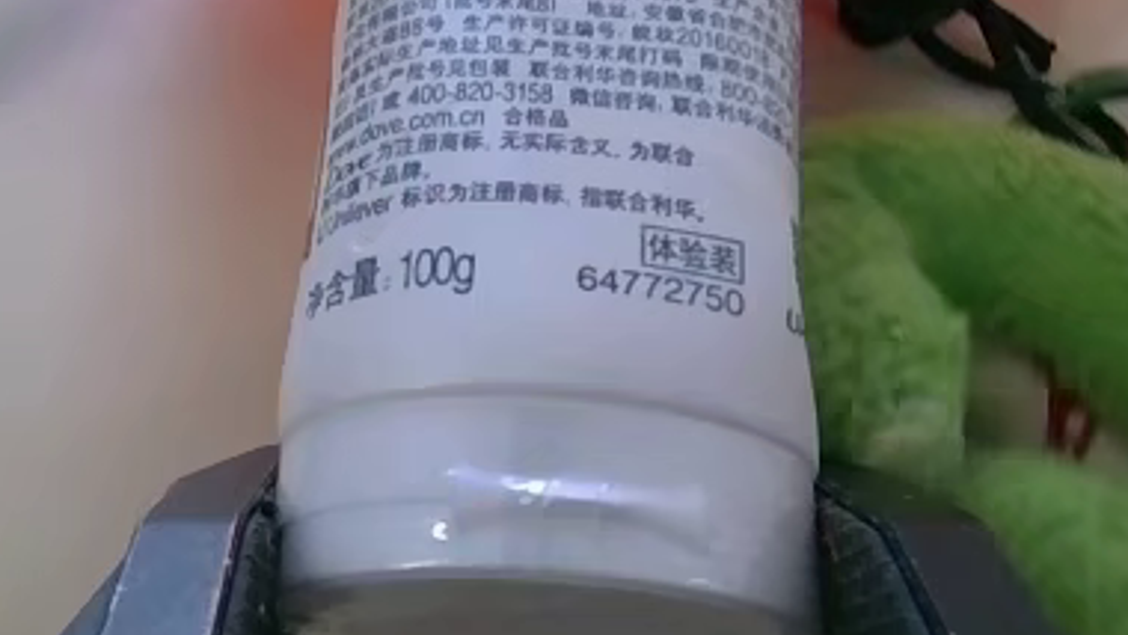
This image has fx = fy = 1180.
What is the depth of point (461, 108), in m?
0.090
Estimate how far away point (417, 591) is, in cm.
7.8
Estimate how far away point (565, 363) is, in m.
0.079
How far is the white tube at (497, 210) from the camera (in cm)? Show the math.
True size ≈ 3.9 cm
Endpoints: (316, 210), (799, 210)
Apparent size = 799 - 316 = 483 px
Distance from the camera = focal length * true size / apparent size = 1180 * 3.9 / 483 = 9.5 cm
